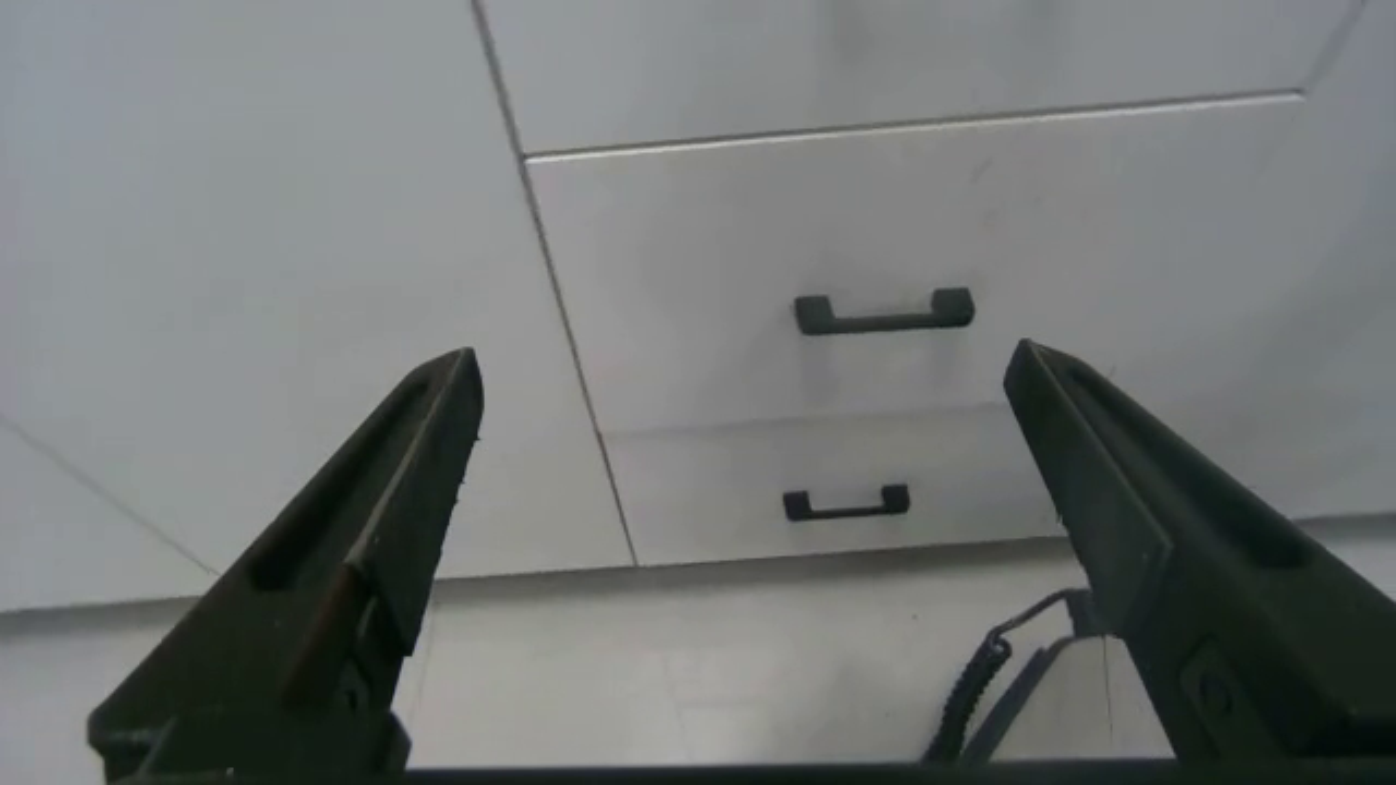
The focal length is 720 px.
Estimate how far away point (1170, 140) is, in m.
0.361
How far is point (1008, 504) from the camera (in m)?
0.635
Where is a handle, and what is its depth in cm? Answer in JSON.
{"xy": [952, 304], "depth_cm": 43.2}
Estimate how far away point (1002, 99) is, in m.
0.343
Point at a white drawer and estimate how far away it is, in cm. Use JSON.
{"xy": [633, 73], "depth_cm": 32.6}
